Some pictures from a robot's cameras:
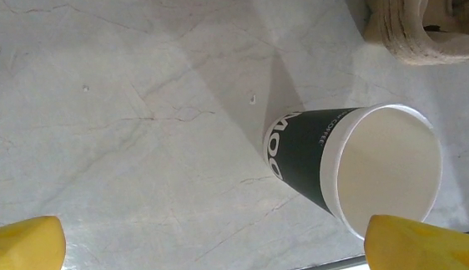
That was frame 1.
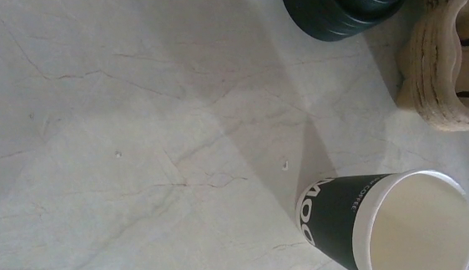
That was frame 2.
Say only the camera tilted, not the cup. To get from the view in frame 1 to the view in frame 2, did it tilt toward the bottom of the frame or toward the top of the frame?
toward the top of the frame

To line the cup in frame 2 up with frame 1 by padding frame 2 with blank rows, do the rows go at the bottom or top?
bottom

